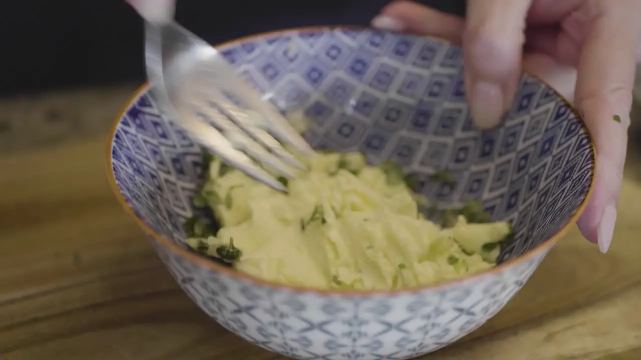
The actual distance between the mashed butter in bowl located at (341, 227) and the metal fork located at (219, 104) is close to 6 cm.
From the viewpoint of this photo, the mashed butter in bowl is 28 cm away.
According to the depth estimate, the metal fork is 29 cm from the camera.
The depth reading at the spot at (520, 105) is 31 cm.
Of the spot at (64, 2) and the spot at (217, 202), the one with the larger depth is the spot at (64, 2).
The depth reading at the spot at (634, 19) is 30 cm.
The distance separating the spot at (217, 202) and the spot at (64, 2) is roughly 18 cm.
